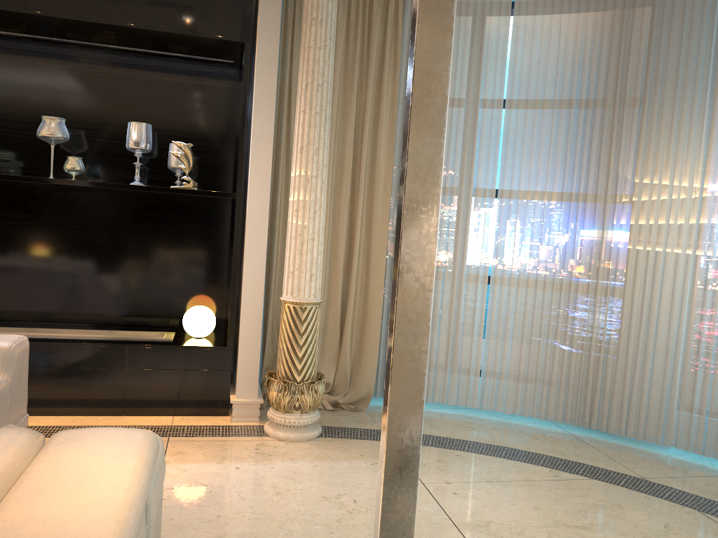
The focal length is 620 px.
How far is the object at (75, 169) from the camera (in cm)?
385.7
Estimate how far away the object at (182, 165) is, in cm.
386.4
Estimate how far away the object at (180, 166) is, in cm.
409.5
